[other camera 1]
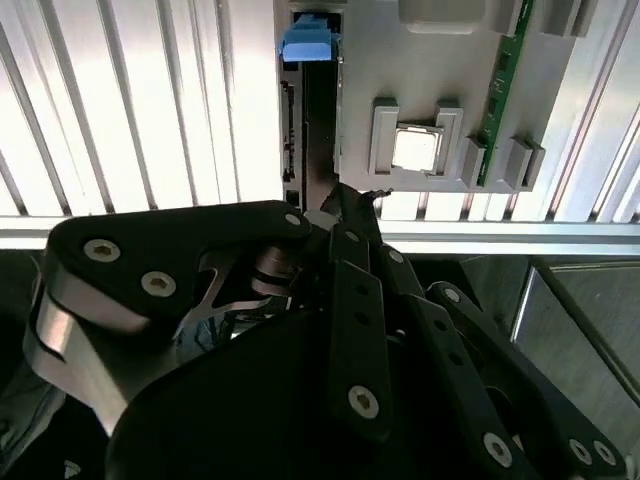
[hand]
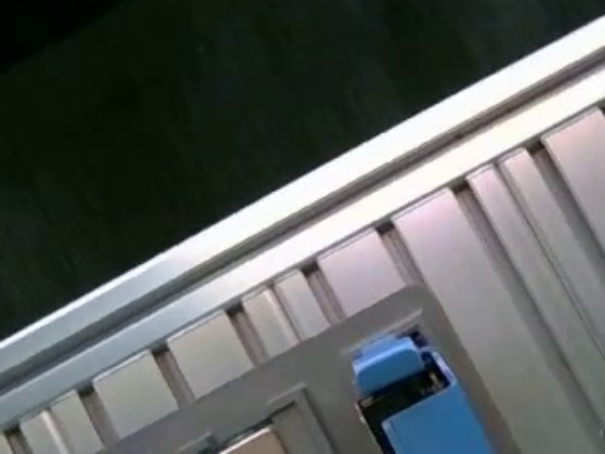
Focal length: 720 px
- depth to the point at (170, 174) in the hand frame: 1.179 metres.
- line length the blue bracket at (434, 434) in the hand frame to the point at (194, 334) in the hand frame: 0.188 metres.
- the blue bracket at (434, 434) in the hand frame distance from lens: 0.167 metres.
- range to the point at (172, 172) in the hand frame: 1.179 metres.
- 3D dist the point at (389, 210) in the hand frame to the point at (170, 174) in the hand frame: 0.884 metres.
